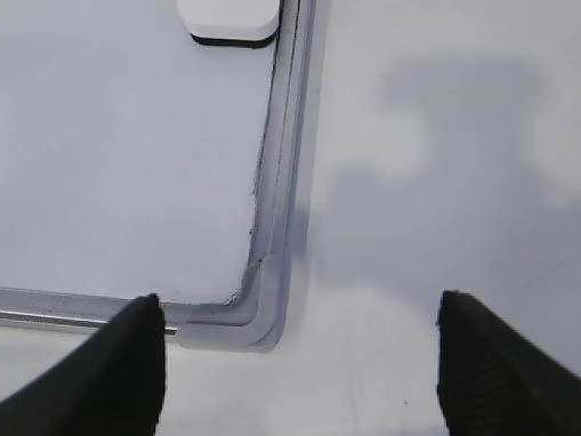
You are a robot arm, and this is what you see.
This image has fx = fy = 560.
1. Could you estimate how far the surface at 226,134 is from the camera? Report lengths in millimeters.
roughly 331 mm
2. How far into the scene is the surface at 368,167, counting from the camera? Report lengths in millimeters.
roughly 330 mm
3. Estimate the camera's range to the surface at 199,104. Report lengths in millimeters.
roughly 340 mm
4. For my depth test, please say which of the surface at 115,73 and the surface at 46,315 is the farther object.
the surface at 115,73
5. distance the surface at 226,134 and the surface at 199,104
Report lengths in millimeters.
roughly 28 mm
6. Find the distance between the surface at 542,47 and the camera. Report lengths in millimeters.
roughly 359 mm
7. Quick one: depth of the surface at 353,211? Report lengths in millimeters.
roughly 319 mm
